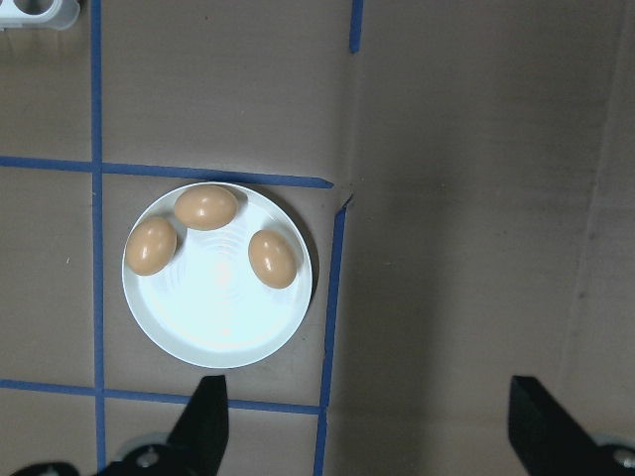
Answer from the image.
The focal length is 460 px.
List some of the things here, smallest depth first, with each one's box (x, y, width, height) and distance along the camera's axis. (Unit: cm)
brown egg: [175, 184, 63, 47]; 40.5 cm
brown egg: [248, 230, 49, 59]; 40.7 cm
brown egg: [125, 217, 52, 59]; 41.3 cm
white plate: [122, 182, 191, 186]; 45.4 cm

